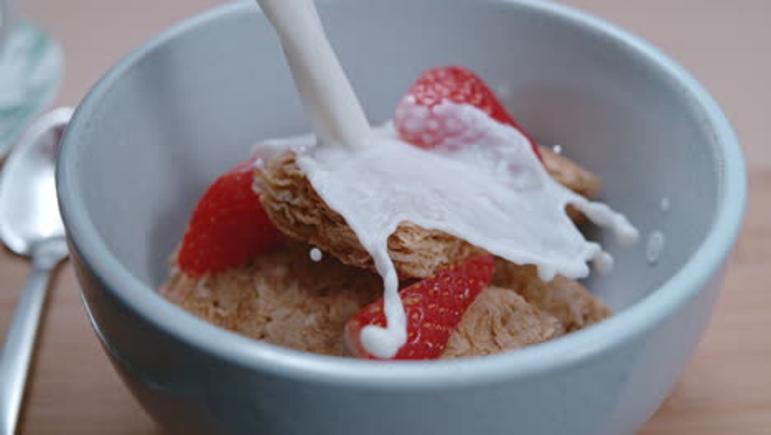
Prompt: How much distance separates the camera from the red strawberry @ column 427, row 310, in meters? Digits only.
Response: 0.259

